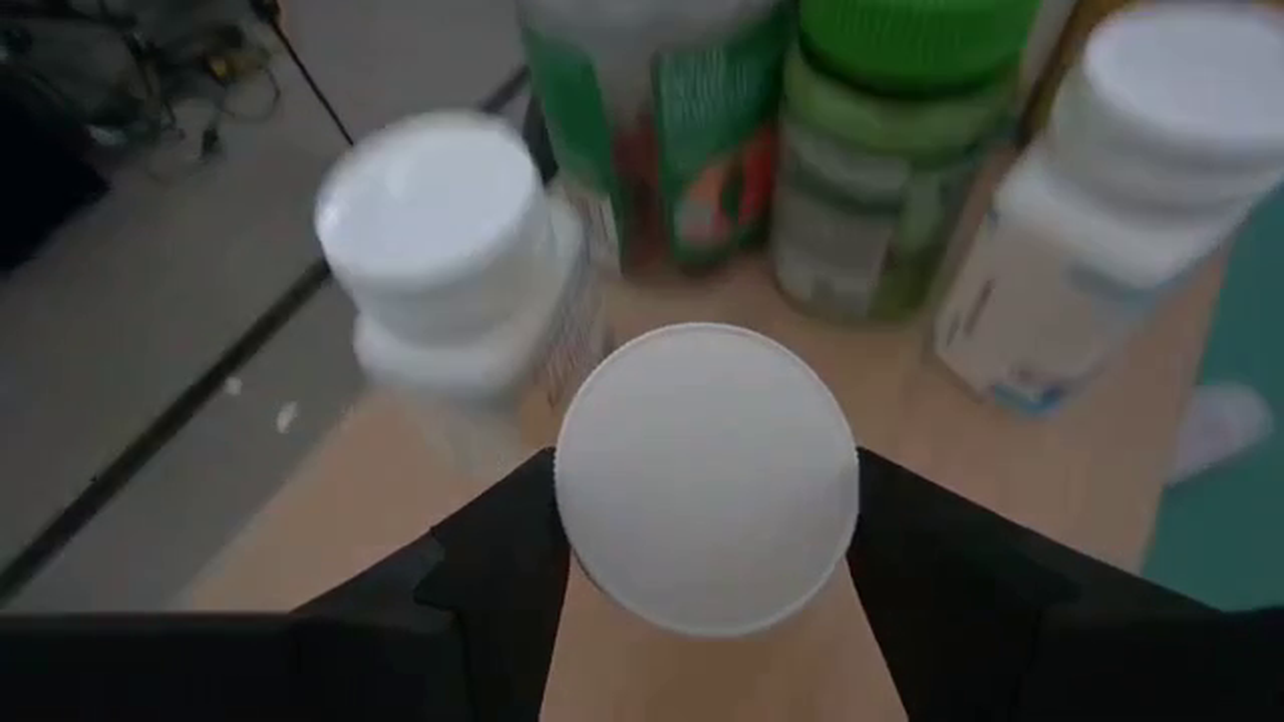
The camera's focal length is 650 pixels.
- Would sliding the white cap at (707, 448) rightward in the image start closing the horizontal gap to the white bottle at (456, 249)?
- no
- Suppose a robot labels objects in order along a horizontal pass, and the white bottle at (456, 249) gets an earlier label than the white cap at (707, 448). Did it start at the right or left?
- left
